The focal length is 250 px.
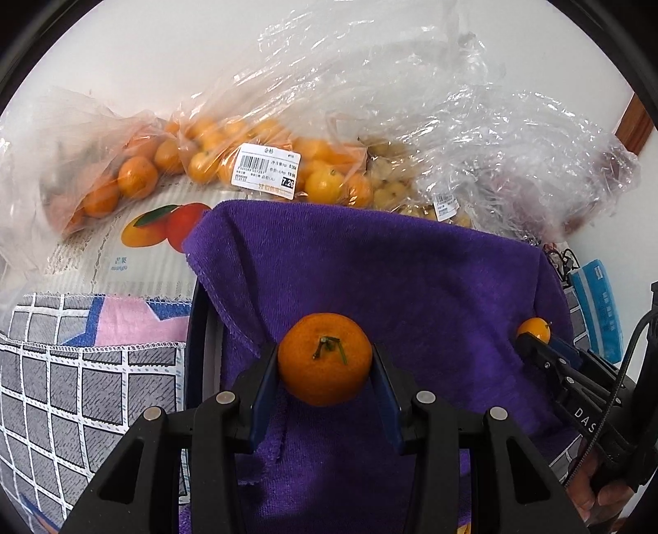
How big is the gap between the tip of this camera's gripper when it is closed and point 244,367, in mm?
44

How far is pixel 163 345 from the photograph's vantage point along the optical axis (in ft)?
0.409

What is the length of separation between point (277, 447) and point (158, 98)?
327 mm

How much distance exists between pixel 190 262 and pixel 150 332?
0.181 ft

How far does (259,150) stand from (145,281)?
0.128 m

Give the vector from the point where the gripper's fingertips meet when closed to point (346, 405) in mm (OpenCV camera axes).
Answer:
(13, 33, 1)

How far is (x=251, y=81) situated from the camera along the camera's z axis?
0.138m

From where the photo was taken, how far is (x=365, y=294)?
168 mm

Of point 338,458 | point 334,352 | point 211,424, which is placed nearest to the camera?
point 211,424

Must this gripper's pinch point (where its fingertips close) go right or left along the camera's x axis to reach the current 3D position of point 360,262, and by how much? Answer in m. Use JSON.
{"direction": "right", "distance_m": 0.025}

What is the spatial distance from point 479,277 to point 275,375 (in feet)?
0.636

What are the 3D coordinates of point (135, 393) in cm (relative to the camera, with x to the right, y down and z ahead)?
(-11.0, 6.3, 10.7)

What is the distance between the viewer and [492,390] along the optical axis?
15.2 centimetres

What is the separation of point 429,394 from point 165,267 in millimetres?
171

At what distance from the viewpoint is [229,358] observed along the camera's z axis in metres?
0.125

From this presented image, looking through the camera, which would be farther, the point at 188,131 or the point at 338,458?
the point at 188,131

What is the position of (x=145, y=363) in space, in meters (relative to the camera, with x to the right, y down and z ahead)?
(-0.106, 0.046, 0.117)

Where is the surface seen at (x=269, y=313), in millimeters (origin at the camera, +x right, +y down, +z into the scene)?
(-33, 17, 148)

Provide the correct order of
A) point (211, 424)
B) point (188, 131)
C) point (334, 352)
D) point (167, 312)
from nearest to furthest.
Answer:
point (211, 424) → point (334, 352) → point (167, 312) → point (188, 131)

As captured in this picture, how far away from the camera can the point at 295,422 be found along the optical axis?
12.1cm

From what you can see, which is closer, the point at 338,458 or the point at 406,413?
the point at 406,413

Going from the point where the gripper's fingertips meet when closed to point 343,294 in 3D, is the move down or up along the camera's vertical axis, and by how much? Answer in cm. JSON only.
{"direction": "up", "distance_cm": 2.9}

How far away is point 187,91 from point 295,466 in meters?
0.325

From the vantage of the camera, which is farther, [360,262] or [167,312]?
[360,262]

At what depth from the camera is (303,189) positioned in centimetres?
18.1

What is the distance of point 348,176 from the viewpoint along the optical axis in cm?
18.7

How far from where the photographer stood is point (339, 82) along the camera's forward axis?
5.93 inches
